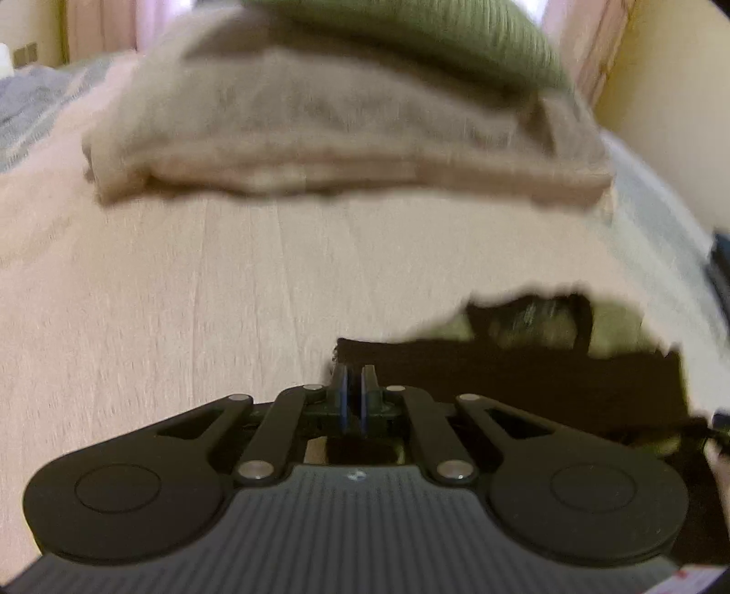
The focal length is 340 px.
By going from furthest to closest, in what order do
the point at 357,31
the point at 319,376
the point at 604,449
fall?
the point at 357,31, the point at 319,376, the point at 604,449

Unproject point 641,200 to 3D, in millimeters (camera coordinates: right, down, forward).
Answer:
(666, -255, 591)

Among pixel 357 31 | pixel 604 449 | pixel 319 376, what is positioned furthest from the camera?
pixel 357 31

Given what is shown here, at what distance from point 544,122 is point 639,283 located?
257 mm

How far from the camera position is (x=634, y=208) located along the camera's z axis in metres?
0.541

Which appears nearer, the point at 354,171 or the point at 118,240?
the point at 118,240

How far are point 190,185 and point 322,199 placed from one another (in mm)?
137

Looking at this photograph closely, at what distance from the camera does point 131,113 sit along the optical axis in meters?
0.227

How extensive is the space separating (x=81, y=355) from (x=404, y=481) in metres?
0.225

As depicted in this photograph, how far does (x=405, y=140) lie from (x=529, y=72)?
0.188 metres

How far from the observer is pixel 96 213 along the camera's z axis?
0.247 metres

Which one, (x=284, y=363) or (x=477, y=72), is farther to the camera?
(x=477, y=72)

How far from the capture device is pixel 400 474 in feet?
0.210

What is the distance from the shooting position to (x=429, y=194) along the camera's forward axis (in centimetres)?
36.0

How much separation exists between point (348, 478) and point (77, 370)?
0.210m

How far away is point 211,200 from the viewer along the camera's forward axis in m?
0.288

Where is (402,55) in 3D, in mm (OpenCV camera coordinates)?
(41, -270, 293)

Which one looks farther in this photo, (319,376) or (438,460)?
(319,376)

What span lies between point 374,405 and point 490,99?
0.385 meters

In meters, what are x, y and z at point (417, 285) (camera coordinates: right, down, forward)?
(0.041, -0.017, 0.266)

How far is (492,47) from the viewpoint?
27.6cm

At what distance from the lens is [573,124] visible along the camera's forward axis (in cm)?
38.0

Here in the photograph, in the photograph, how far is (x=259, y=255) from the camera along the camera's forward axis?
0.256 metres
